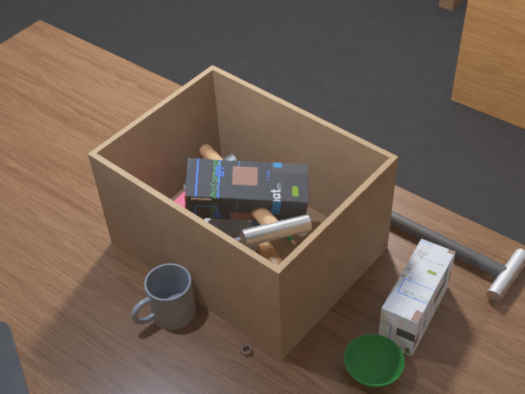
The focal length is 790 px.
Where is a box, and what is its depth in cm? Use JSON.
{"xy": [245, 189], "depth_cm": 124.0}
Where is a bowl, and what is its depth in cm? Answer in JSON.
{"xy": [374, 360], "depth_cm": 123.6}
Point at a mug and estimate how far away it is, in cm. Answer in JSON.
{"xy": [167, 287], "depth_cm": 133.1}
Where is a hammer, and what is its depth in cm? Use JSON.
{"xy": [468, 256], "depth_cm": 135.2}
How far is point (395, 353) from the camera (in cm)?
122.8
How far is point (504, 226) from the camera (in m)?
2.642
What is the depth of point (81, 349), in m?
1.276
